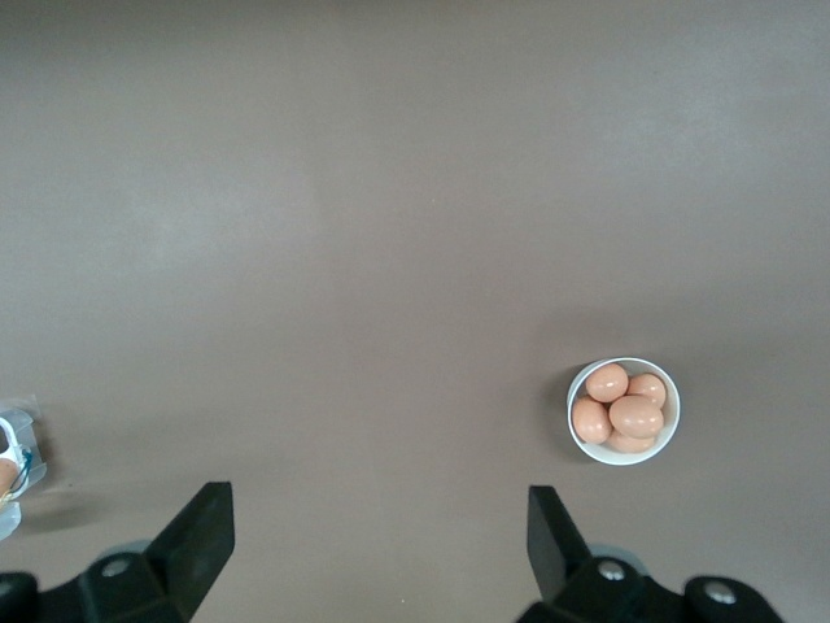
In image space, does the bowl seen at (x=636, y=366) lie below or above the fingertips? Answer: above
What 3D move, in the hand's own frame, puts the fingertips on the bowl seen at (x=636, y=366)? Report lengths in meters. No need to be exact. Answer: right by 0.25 m; down by 0.04 m; forward by 0.37 m
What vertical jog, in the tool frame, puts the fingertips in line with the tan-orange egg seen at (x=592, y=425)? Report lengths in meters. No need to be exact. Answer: down by 0.10 m
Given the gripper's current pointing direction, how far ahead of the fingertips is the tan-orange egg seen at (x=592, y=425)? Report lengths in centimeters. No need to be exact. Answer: 35 cm
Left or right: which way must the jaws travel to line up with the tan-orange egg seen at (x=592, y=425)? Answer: right
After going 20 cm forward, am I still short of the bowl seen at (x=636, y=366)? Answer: yes
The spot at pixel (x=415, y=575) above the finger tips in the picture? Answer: no
